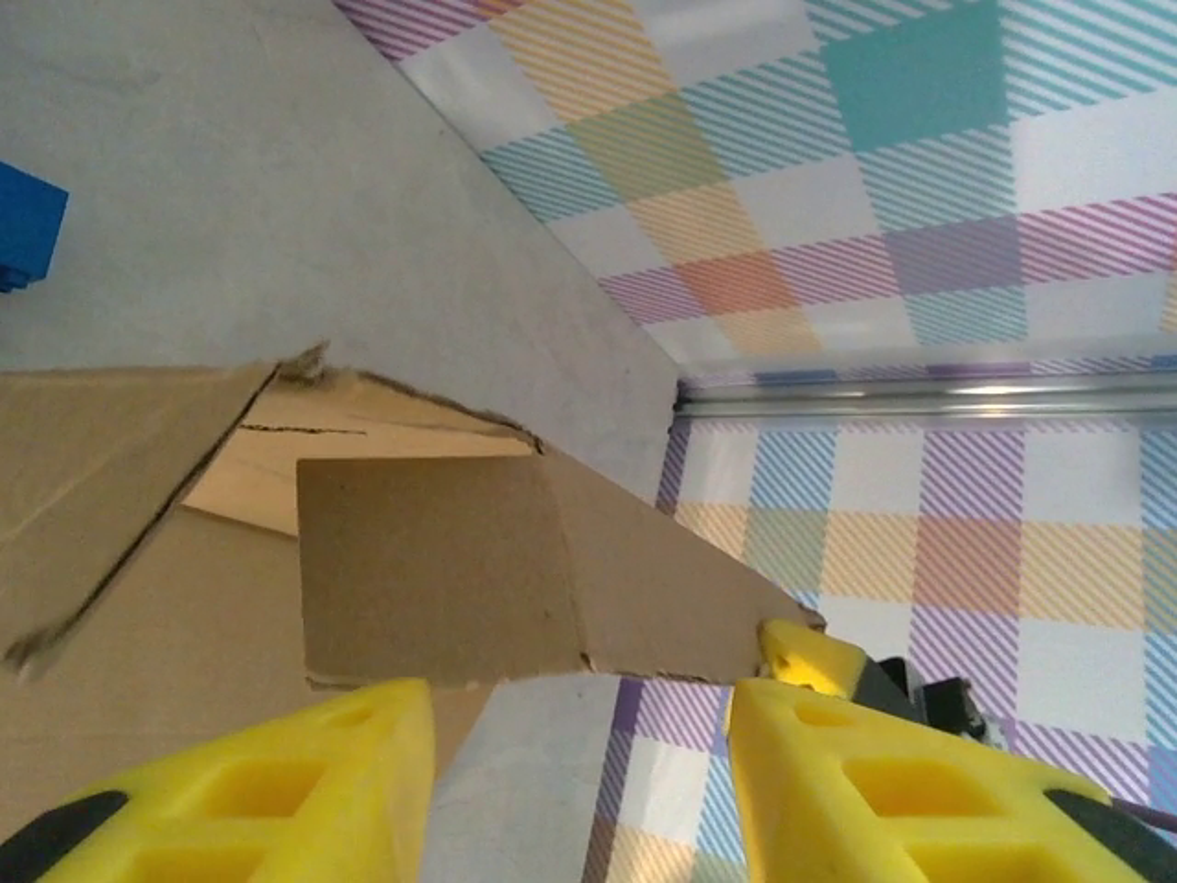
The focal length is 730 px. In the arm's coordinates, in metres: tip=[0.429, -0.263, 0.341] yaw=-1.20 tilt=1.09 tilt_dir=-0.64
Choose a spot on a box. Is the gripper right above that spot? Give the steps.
Box: at (234, 541)
Going straight down, the gripper lands at: (312, 662)
Error right in the picture ≈ 0.150 m, after correcting for the viewing angle (in raw pixels, the point is left of the landing spot)
Error up in the picture ≈ -0.005 m, after correcting for the viewing angle (in raw pixels, the point is above the landing spot)
Picture right, in the arm's axes = (cos(yaw), sin(yaw)) = (cos(-1.20), sin(-1.20)) = (0.362, -0.932)
Picture up, in the arm's axes = (-sin(yaw), cos(yaw)) = (0.932, 0.362)
Move = error right · picture right + error up · picture up = 0.150 · (0.362, -0.932) + (-0.005) · (0.932, 0.362) = (0.050, -0.142) m
Goal = tip + move = (0.429, -0.263) + (0.050, -0.142) = (0.479, -0.405) m
Length of the move = √(0.050² + (-0.142)²) = 0.151 m
Lined up (within 0.02 m)? 0.151 ≥ 0.02, so no
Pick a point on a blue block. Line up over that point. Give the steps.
Blue block: at (30, 203)
Going straight down, the gripper lands at: (312, 662)
Error right in the picture ≈ 0.044 m, after correcting for the viewing angle (in raw pixels, the point is left of the landing spot)
Error up in the picture ≈ 0.138 m
Picture right, in the arm's axes = (cos(yaw), sin(yaw)) = (cos(-1.20), sin(-1.20)) = (0.362, -0.932)
Picture up, in the arm's axes = (-sin(yaw), cos(yaw)) = (0.932, 0.362)
Move = error right · picture right + error up · picture up = 0.044 · (0.362, -0.932) + 0.138 · (0.932, 0.362) = (0.145, 0.009) m
Goal = tip + move = (0.429, -0.263) + (0.145, 0.009) = (0.574, -0.254) m
Length of the move = √(0.145² + 0.009²) = 0.145 m
Already lined up (within 0.02 m)? 0.145 ≥ 0.02, so no
